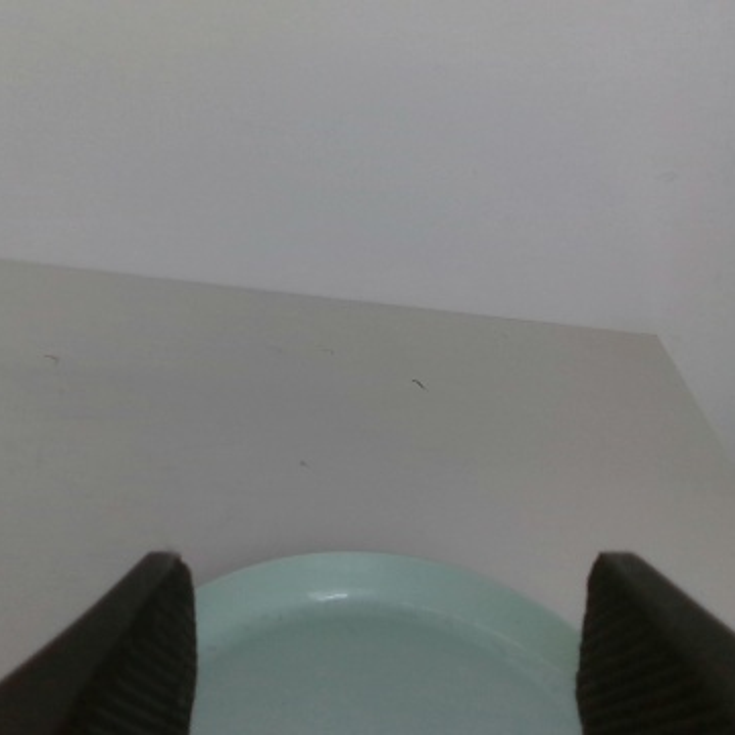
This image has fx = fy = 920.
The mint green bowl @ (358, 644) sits 237 millimeters from the gripper's fingertips.
